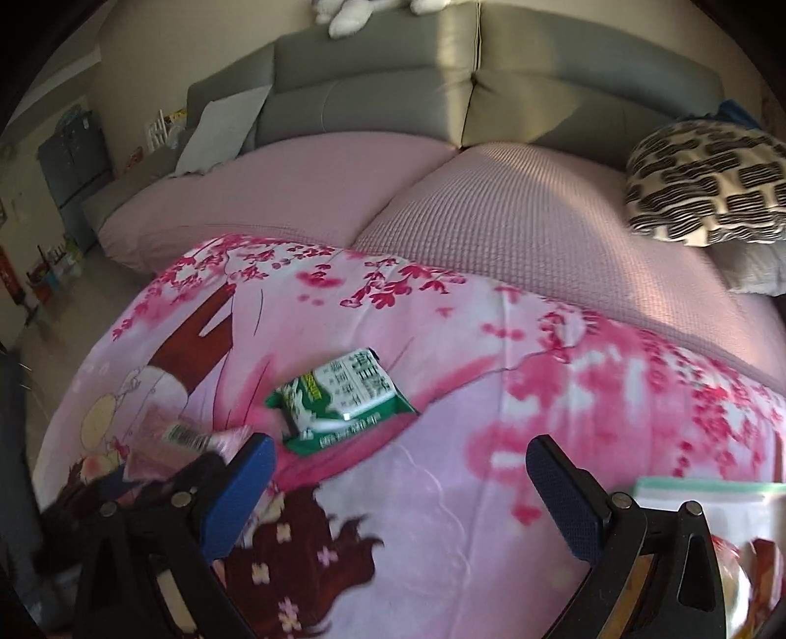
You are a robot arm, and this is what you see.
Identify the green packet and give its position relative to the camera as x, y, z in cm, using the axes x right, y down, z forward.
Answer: (-3.2, 2.9, 16.8)
